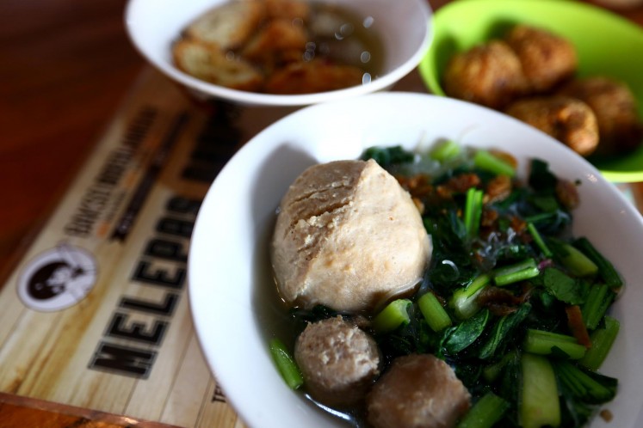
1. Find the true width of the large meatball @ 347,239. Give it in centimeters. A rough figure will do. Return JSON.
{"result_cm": 6}
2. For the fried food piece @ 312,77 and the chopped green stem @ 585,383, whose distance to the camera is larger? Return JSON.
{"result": "fried food piece"}
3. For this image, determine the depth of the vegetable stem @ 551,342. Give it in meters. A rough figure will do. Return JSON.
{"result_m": 0.29}
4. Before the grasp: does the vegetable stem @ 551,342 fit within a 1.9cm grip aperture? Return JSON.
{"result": true}
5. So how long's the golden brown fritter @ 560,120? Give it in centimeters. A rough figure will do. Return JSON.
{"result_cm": 5}
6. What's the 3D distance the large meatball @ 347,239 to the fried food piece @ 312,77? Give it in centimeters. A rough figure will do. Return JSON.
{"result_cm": 13}
